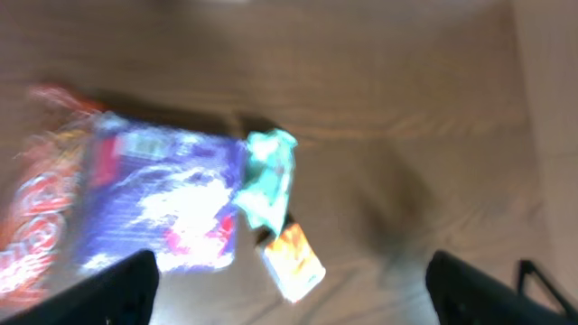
Prompt: How far would the fingers have to move in a straight line to touch the red snack packet at (x=32, y=220)?
Response: 9.7 inches

